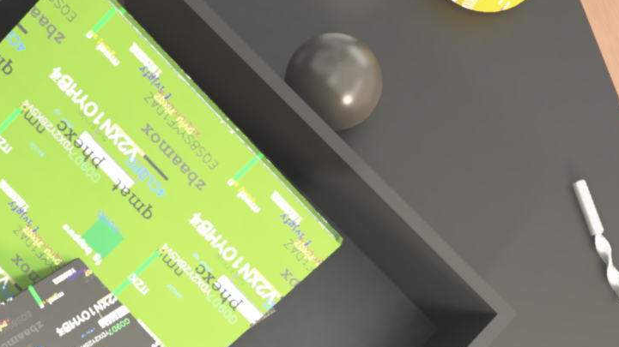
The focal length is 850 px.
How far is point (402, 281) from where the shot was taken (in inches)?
20.32

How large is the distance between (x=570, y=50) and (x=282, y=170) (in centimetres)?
22.2

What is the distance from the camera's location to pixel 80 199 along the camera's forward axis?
379 millimetres

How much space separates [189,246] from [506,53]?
1.001 feet

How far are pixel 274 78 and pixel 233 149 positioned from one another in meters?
0.081

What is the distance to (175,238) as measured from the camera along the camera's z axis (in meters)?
0.376

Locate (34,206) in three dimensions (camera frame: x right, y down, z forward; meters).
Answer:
(-0.123, 0.015, 0.382)

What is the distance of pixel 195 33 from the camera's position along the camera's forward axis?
47.0 cm

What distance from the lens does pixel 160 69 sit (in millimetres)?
365

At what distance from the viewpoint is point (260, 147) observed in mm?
545

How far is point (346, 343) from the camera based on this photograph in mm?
523

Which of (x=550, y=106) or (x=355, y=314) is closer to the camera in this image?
(x=355, y=314)

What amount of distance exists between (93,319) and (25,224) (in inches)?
2.07

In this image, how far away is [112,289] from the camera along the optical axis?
38.4cm

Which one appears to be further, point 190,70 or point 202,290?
point 190,70

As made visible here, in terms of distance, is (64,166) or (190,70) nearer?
(64,166)

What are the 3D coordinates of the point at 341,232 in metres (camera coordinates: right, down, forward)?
(0.020, 0.038, 0.540)
